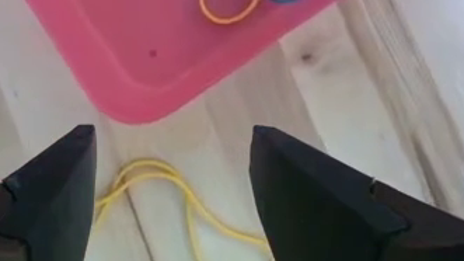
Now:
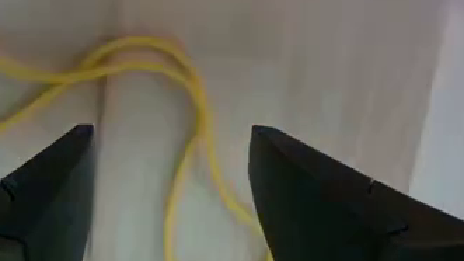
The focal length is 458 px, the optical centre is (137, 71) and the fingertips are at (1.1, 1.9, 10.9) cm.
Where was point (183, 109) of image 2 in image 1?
[175, 191]
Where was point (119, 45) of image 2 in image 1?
[127, 170]
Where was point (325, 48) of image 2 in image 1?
[233, 121]
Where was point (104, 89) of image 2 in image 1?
[129, 197]
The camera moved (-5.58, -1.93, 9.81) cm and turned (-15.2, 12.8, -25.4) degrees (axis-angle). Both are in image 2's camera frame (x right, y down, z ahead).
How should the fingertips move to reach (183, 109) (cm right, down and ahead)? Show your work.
Match in image 1: (175, 191)
Lens distortion: small
Without the rotation = (175, 191) rotated by (15.2, -12.8, 25.4) degrees = (47, 53)
Shift in x = 47 - 183 = -136 px
Pixels from centre = 47 - 137 = -90 px
Depth = (focal length * move right - pixels from centre * move ahead) / shift = (458 * (-5.58) - (-90) * 9.81) / (-136) = (-2555.64 - (-882.9)) / (-136) = -1672.74 / (-136) = 12.3 cm
Right of the camera = (x - centre x) * depth / focal length = (183 - 137) * 12.3 / 458 = 1.2 cm
Down from the camera = (y - centre y) * depth / focal length = (109 - 71) * 12.3 / 458 = 1.0 cm
From the fingertips = (right, down, depth) - fingertips = (1.2, 1.0, 12.3) - (1.1, 1.9, 10.9) = (0.1, -0.9, 1.4) cm
Between the fingers? no
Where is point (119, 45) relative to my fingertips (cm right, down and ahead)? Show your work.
Match in image 1: (127, 170)
Lens distortion: small
Without the rotation = (127, 170) rotated by (15.2, -12.8, 25.4) degrees = (10, 15)
Shift in x = 10 - 119 = -109 px
Pixels from centre = 10 - 137 = -127 px
Depth = (focal length * move right - pixels from centre * move ahead) / shift = (458 * (-5.58) - (-127) * 9.81) / (-109) = (-2555.64 - (-1245.87)) / (-109) = -1309.77 / (-109) = 12.0 cm
Right of the camera = (x - centre x) * depth / focal length = (119 - 137) * 12.0 / 458 = -0.5 cm
Down from the camera = (y - centre y) * depth / focal length = (45 - 71) * 12.0 / 458 = -0.7 cm
From the fingertips = (right, down, depth) - fingertips = (-0.5, -0.7, 12.0) - (1.1, 1.9, 10.9) = (-1.6, -2.6, 1.1) cm
Between the fingers? no
